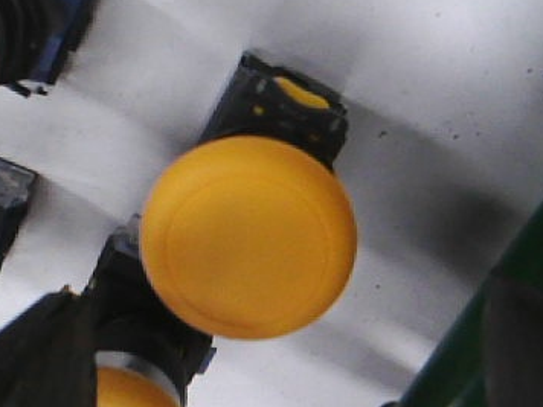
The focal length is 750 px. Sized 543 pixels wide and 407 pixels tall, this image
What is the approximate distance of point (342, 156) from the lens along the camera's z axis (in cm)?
20.4

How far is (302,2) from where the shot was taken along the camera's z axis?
0.622 ft

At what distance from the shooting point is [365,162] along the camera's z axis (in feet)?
0.672

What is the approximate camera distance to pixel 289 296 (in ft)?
0.441

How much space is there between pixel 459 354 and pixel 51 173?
121 millimetres

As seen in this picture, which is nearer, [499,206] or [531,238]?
[531,238]

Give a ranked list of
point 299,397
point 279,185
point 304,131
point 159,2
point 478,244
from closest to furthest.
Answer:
point 279,185
point 304,131
point 159,2
point 478,244
point 299,397

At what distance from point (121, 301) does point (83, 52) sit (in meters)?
0.067

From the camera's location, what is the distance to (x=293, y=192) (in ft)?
0.418

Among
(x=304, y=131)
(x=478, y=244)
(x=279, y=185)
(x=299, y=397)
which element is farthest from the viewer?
(x=299, y=397)

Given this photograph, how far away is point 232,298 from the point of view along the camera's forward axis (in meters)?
0.135

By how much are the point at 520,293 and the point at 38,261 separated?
15.1 cm

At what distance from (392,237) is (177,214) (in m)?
0.097

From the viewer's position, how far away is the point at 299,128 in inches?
6.34

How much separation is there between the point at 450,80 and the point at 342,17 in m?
0.033

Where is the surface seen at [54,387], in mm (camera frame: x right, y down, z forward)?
(-28, 24, 98)

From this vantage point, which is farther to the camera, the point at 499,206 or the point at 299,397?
the point at 299,397

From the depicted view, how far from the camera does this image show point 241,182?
0.419 feet

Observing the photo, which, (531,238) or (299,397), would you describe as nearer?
(531,238)

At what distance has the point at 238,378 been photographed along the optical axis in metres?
0.233

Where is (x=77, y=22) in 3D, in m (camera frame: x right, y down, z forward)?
(-0.046, -0.043, 0.178)

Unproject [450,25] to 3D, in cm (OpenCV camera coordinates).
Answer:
(4.6, -4.6, 19.0)

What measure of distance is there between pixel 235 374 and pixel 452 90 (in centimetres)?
10.7
